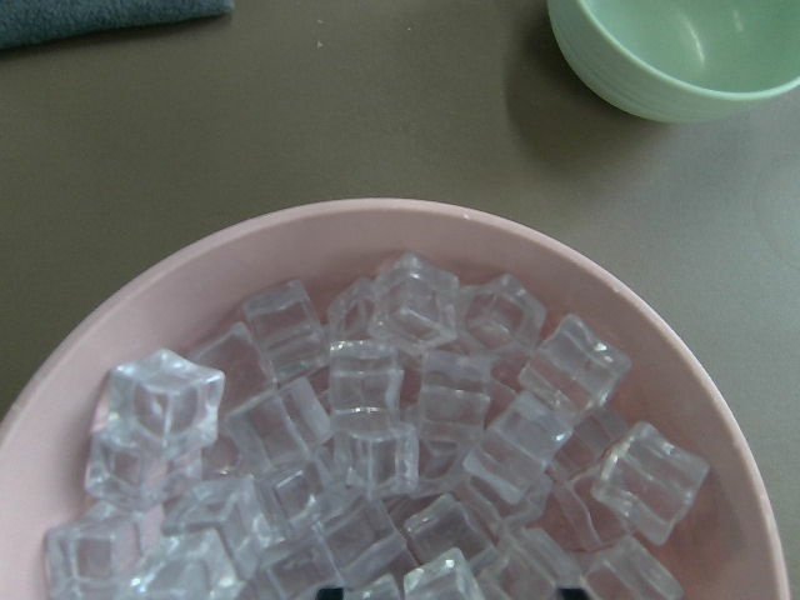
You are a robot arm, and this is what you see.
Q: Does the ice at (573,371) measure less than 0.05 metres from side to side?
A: yes
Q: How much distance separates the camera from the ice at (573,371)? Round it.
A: about 0.17 metres
